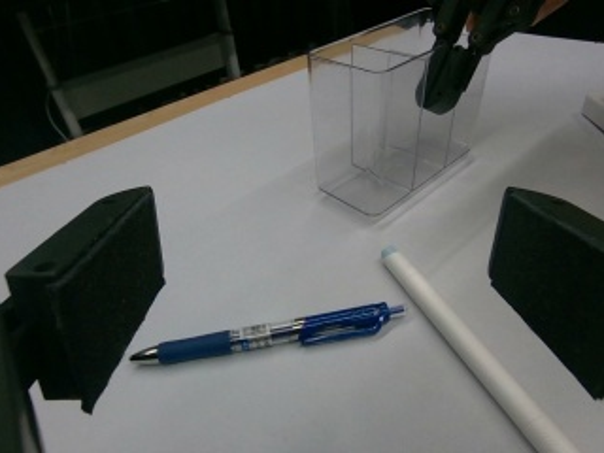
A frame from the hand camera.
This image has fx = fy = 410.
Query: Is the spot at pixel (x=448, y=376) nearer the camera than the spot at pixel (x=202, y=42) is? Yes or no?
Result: yes
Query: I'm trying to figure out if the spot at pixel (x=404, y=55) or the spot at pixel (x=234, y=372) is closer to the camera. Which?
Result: the spot at pixel (x=234, y=372)
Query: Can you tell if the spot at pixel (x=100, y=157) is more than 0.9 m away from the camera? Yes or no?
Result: no
